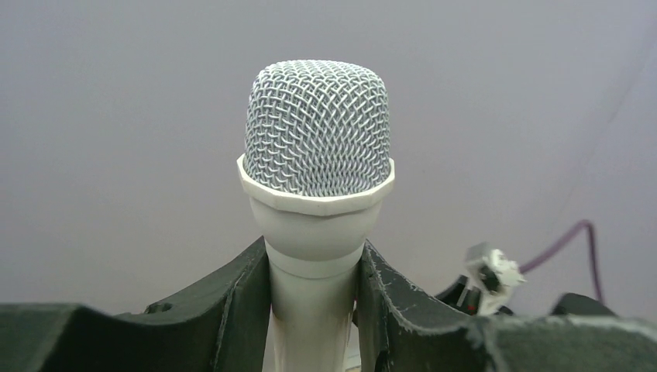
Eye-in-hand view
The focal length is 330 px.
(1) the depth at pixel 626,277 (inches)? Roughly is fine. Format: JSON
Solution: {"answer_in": 25}
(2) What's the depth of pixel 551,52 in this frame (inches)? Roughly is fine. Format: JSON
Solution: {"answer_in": 20}
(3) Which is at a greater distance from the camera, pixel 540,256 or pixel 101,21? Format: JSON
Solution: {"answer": "pixel 540,256"}
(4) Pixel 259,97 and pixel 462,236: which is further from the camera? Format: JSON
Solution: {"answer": "pixel 462,236"}
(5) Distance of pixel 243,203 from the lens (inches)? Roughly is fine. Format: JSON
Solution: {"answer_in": 17}
